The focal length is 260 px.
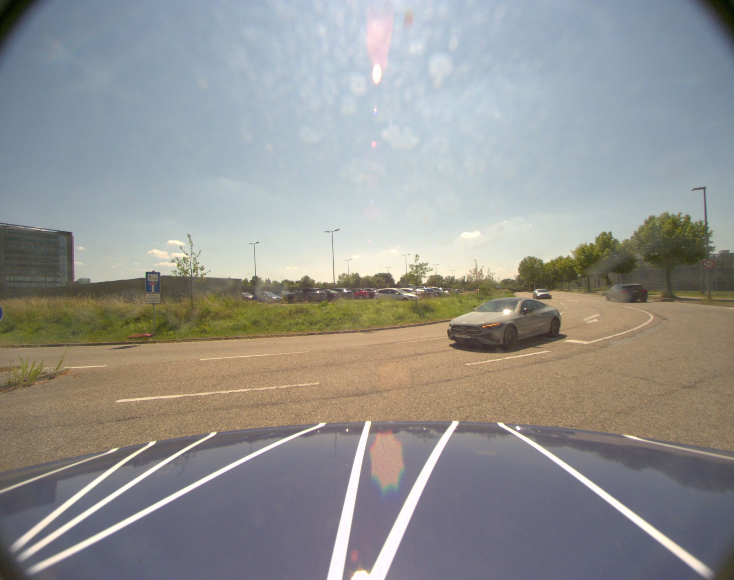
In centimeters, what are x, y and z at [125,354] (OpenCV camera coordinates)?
(-871, 219, 925)

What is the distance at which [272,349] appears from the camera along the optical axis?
943 centimetres

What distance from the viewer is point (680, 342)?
793cm

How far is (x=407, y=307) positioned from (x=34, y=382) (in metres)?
15.6

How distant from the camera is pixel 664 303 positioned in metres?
21.6

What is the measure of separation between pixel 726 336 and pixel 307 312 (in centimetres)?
1637

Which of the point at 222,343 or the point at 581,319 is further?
the point at 581,319

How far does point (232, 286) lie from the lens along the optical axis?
2037 centimetres

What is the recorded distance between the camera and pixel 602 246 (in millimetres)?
36527

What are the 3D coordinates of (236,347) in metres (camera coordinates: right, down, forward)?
(-5.10, 2.11, 9.99)

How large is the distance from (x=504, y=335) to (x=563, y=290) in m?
74.4

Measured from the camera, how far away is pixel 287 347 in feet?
31.4

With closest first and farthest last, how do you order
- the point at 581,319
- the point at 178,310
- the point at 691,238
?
the point at 178,310 < the point at 581,319 < the point at 691,238

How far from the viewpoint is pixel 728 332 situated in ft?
30.1

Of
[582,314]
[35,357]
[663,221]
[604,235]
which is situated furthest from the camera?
[604,235]

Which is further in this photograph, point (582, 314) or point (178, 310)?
point (582, 314)

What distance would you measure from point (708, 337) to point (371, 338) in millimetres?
11366

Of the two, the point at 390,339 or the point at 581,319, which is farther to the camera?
the point at 581,319

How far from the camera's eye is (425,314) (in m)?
16.5

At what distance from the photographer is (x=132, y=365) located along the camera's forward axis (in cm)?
741

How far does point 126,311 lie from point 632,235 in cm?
3974

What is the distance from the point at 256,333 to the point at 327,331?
3337 mm

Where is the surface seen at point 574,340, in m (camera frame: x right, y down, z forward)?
(7.10, 1.64, 8.90)
